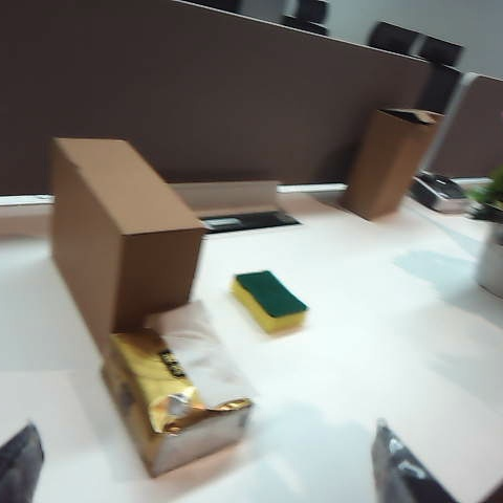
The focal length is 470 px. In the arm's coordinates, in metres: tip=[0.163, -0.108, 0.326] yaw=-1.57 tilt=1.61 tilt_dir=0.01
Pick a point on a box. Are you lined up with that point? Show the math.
Box: at (125, 235)
Where the gripper would land, going straight down: below the picture
Offset right in the picture ≈ -0.087 m
Offset up in the picture ≈ 0.332 m
Picture right, in the arm's axes = (cos(yaw), sin(yaw)) = (cos(-1.57), sin(-1.57)) = (0.001, -1.000)
Picture up, in the arm's axes = (-sin(yaw), cos(yaw)) = (1.000, 0.001)
Move = offset right × picture right + offset up × picture up = -0.087 × (0.001, -1.000) + 0.332 × (1.000, 0.001) = (0.332, 0.087) m
Target = tip + move = (0.163, -0.108) + (0.332, 0.087) = (0.495, -0.021) m
Distance to move = √(0.332² + 0.087²) = 0.343 m
Lined up (within 0.02 m)? 0.343 ≥ 0.02, so no
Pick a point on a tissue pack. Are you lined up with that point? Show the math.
Tissue pack: at (174, 430)
Where the gripper would land, going straight down: below the picture
Offset right in the picture ≈ -0.010 m
Offset up in the picture ≈ 0.232 m
Picture right, in the arm's axes = (cos(yaw), sin(yaw)) = (cos(-1.57), sin(-1.57)) = (0.001, -1.000)
Picture up, in the arm's axes = (-sin(yaw), cos(yaw)) = (1.000, 0.001)
Move = offset right × picture right + offset up × picture up = -0.010 × (0.001, -1.000) + 0.232 × (1.000, 0.001) = (0.232, 0.010) m
Target = tip + move = (0.163, -0.108) + (0.232, 0.010) = (0.395, -0.098) m
Distance to move = √(0.232² + 0.010²) = 0.232 m
Lined up (within 0.02 m)? 0.232 ≥ 0.02, so no
